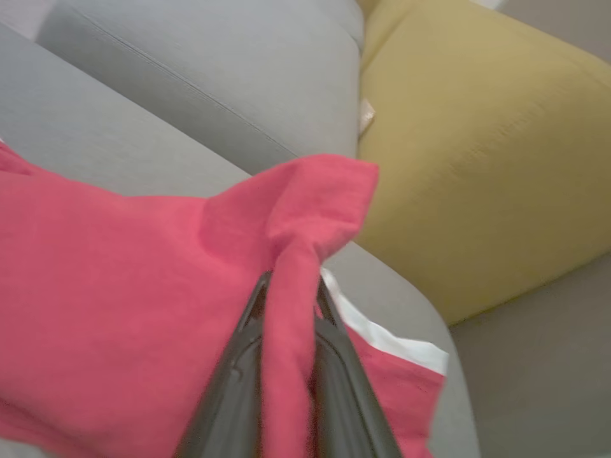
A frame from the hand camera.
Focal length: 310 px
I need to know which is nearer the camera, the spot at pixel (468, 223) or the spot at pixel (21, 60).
The spot at pixel (21, 60).
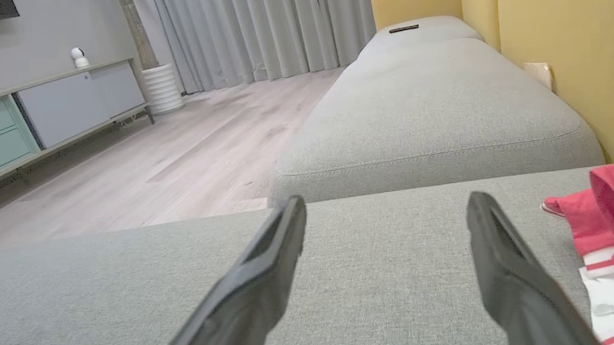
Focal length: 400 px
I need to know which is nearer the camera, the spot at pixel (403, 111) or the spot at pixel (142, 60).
The spot at pixel (403, 111).
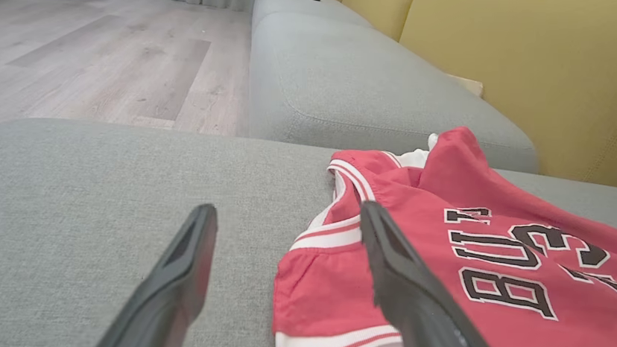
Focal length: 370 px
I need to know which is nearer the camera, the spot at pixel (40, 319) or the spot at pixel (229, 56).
The spot at pixel (40, 319).
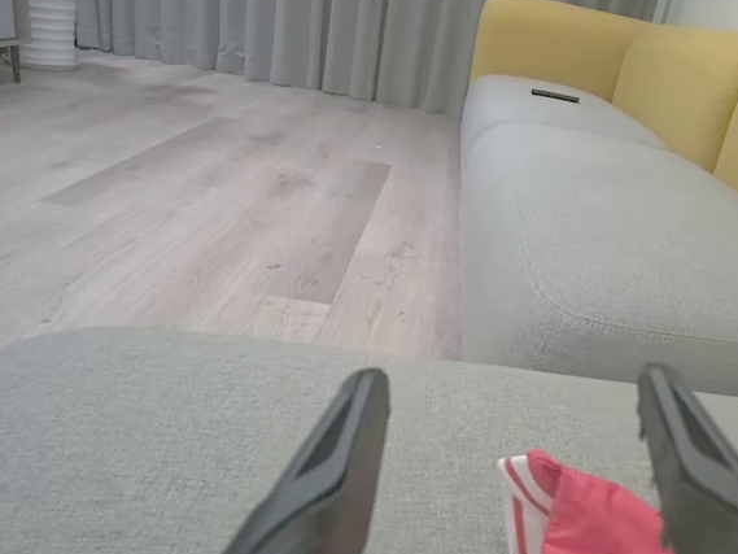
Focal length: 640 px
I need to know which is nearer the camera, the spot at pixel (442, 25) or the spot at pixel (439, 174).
The spot at pixel (439, 174).
